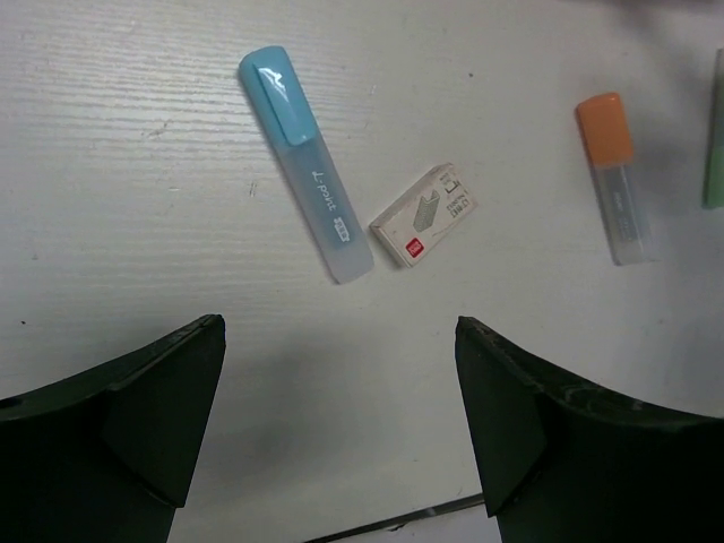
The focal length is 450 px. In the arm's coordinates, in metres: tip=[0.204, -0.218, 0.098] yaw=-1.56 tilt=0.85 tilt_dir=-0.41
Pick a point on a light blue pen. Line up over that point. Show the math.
Light blue pen: pixel (267, 74)
Where the gripper would land: (273, 288)
Gap right in the image ~ -0.004 m
Gap up in the image ~ 0.100 m
Image right, in the arm's axes = (cos(yaw), sin(yaw)) = (cos(-1.56), sin(-1.56)) = (0.011, -1.000)
Image up, in the arm's axes = (-sin(yaw), cos(yaw)) = (1.000, 0.011)
Move = gap right * image right + gap up * image up = -0.004 * (0.011, -1.000) + 0.100 * (1.000, 0.011) = (0.100, 0.005) m
Goal = tip + move = (0.204, -0.218) + (0.100, 0.005) = (0.304, -0.213) m
Length of the move = sqrt(0.100**2 + 0.005**2) = 0.100 m
Lined up already (within 0.02 m)? 0.100 >= 0.02, so no
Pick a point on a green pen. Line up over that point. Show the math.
Green pen: pixel (715, 172)
Where the gripper would land: (273, 288)
Gap right in the image ~ 0.341 m
Gap up in the image ~ 0.070 m
Image right, in the arm's axes = (cos(yaw), sin(yaw)) = (cos(-1.56), sin(-1.56)) = (0.011, -1.000)
Image up, in the arm's axes = (-sin(yaw), cos(yaw)) = (1.000, 0.011)
Move = gap right * image right + gap up * image up = 0.341 * (0.011, -1.000) + 0.070 * (1.000, 0.011) = (0.074, -0.340) m
Goal = tip + move = (0.204, -0.218) + (0.074, -0.340) = (0.278, -0.558) m
Length of the move = sqrt(0.074**2 + (-0.340)**2) = 0.348 m
Lined up already (within 0.02 m)? 0.348 >= 0.02, so no
